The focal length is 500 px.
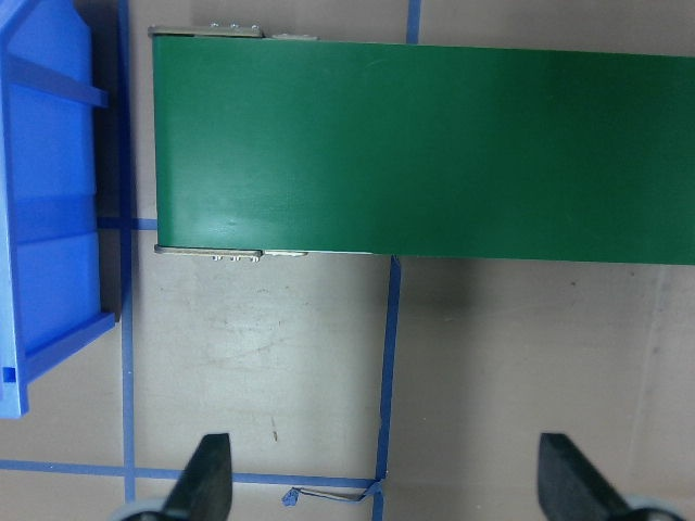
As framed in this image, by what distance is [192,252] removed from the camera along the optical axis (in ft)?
1.23

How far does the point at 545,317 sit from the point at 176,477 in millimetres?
377

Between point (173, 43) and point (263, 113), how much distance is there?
3.04 inches

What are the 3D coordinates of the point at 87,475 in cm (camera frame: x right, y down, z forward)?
(-25.1, 20.4, 47.9)

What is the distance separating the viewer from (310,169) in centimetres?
36.8

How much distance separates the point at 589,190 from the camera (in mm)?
371

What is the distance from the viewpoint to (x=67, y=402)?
0.47 m

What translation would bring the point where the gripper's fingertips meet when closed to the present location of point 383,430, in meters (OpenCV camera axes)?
(0.019, 0.100, 0.313)

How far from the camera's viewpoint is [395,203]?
0.37 meters

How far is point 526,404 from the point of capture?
47.1 cm

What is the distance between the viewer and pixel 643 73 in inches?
14.12

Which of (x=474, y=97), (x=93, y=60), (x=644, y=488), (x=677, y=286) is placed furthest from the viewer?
(x=644, y=488)

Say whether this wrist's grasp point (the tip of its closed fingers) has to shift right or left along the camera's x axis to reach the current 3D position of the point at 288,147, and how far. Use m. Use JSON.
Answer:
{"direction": "left", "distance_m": 0.057}

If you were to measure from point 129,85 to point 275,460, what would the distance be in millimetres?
360

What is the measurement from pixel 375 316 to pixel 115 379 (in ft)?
0.81

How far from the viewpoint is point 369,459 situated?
478mm

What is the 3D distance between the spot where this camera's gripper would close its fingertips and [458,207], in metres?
0.24

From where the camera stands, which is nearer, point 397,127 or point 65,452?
point 397,127

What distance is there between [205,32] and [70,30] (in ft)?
0.36

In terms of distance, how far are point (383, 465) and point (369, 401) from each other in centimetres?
6.6

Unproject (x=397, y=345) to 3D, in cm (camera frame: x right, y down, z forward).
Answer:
(4.4, 7.6, 46.1)

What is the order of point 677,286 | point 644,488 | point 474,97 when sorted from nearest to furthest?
1. point 474,97
2. point 677,286
3. point 644,488

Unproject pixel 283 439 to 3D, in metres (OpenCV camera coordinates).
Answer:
(-0.063, 0.166, 0.474)

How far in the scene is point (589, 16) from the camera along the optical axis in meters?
0.42

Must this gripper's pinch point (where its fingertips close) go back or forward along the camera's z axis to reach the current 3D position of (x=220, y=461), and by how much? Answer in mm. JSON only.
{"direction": "back", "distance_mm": 27}

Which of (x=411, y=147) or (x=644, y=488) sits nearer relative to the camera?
(x=411, y=147)

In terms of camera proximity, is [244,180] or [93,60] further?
[93,60]
